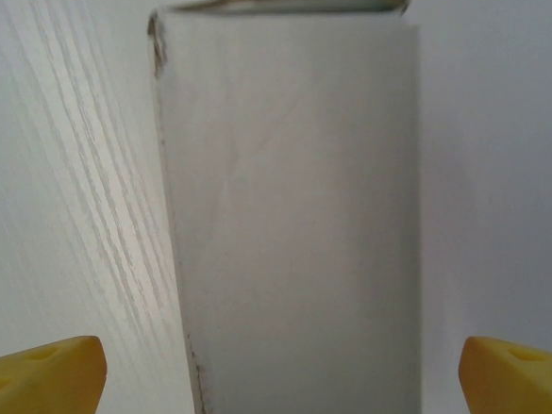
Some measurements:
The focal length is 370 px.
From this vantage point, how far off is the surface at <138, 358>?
The camera is 16.8 cm from the surface at <138, 358>.
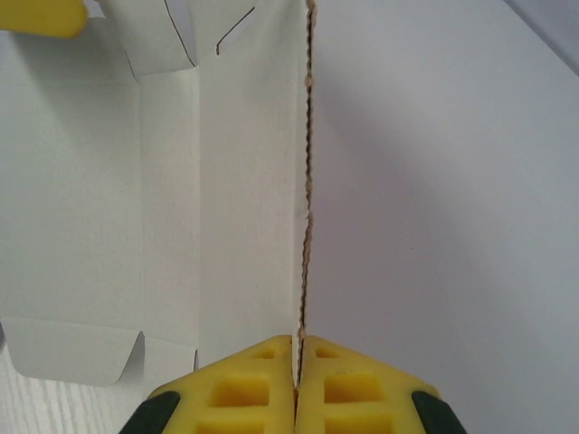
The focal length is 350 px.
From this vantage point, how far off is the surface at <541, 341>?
The camera is 26.9 cm from the surface at <541, 341>.
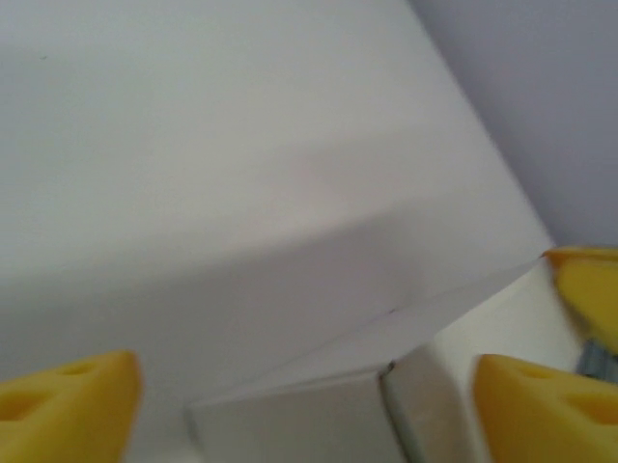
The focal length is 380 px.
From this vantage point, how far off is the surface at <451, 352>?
The camera is 10.9 cm from the surface at <451, 352>.
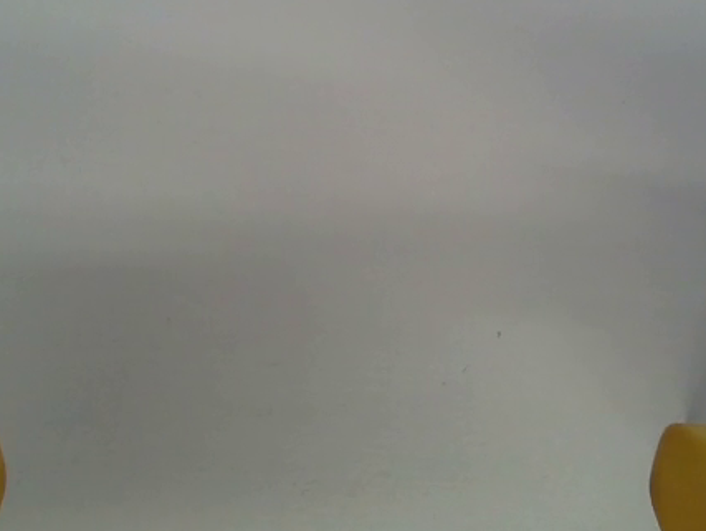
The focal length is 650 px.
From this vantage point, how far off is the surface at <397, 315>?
The camera is 25.8 cm from the surface at <397, 315>.
